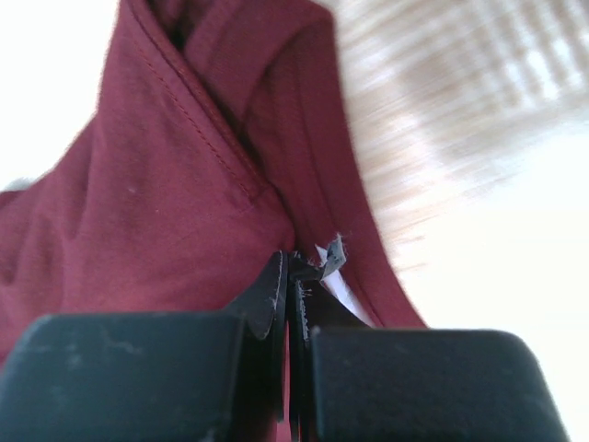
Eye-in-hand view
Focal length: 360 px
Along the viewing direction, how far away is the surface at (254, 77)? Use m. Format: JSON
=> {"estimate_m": 0.131}
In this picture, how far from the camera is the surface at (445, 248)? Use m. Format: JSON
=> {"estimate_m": 0.137}
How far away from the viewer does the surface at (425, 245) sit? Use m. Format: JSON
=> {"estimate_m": 0.139}
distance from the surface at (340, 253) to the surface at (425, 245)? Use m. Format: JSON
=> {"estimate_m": 0.033}
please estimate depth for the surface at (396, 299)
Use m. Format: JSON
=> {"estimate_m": 0.148}
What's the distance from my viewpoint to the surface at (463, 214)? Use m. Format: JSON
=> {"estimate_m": 0.131}
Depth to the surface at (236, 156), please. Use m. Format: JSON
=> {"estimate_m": 0.138}
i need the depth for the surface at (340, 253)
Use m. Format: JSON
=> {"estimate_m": 0.143}
